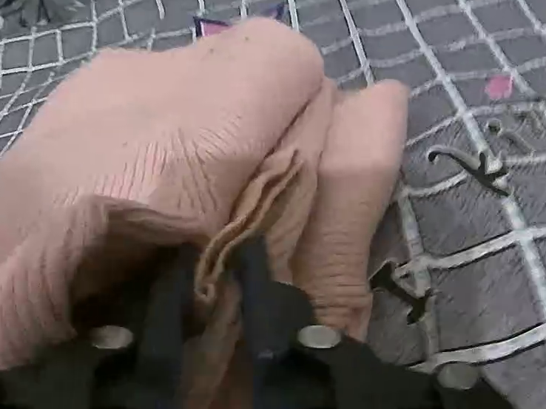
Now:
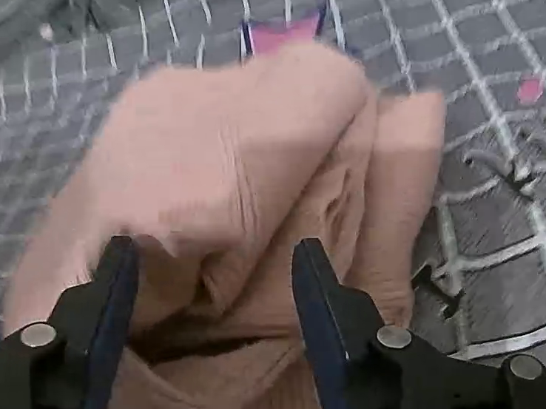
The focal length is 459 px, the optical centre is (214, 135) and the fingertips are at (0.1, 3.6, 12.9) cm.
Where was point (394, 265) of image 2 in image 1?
[349, 262]
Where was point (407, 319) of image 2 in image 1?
[365, 321]
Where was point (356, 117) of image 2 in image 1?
[309, 105]
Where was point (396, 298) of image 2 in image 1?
[351, 298]
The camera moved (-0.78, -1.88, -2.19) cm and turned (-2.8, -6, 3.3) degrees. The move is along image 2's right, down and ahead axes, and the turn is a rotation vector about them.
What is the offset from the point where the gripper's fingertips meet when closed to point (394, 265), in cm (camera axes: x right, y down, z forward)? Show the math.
In image 1: (349, 262)
Lens distortion: too large to triangulate
Estimated depth ~ 15.0 cm
Right of the camera ~ 6.4 cm
Down from the camera ~ 4.7 cm
From the fingertips = (right, down, depth) - fingertips = (6.4, 4.7, 15.0) - (0.1, 3.6, 12.9) = (6.3, 1.1, 2.1) cm
Is that point where the fingertips would close? no
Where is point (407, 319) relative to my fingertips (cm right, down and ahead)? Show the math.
In image 1: (365, 321)
Lens distortion: too large to triangulate
Estimated depth ~ 14.4 cm
Right of the camera ~ 6.9 cm
Down from the camera ~ 6.6 cm
From the fingertips = (right, down, depth) - fingertips = (6.9, 6.6, 14.4) - (0.1, 3.6, 12.9) = (6.8, 3.0, 1.5) cm
Is that point where the fingertips would close? no
